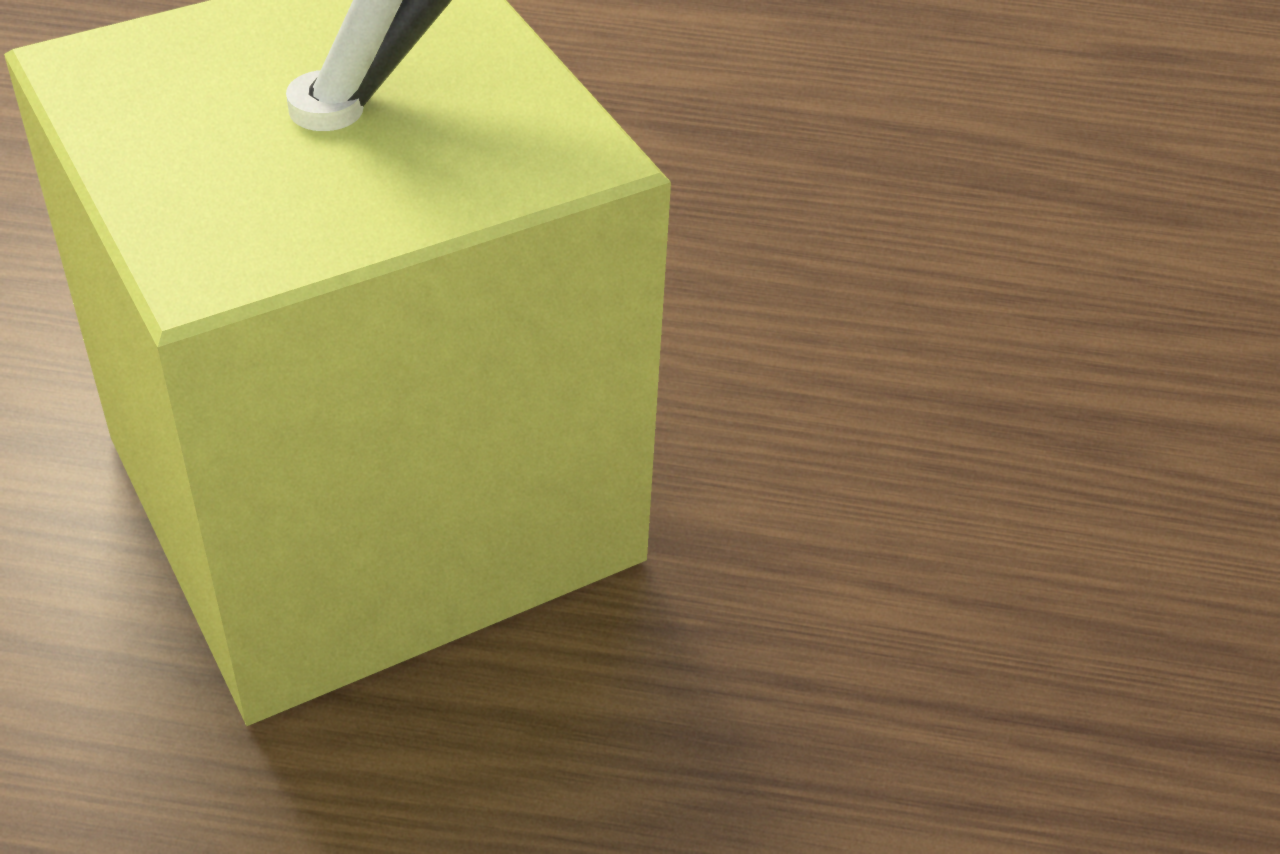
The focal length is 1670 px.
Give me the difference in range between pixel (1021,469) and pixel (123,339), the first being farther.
I'd say 12.6 cm.
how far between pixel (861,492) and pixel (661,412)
approx 6.8 cm
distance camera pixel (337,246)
I'd estimate 35.8 cm.
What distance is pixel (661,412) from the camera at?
Roughly 52.3 cm.
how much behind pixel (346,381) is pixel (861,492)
by 13.2 cm
